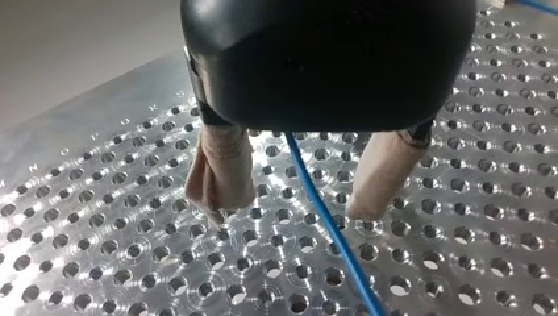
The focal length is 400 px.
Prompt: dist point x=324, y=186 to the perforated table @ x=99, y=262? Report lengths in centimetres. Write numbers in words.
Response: Twelve centimetres

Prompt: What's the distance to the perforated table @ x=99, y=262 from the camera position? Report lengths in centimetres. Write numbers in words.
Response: Twenty centimetres

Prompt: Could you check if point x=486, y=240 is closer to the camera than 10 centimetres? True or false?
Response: False

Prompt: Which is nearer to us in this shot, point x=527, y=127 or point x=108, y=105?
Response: Point x=527, y=127

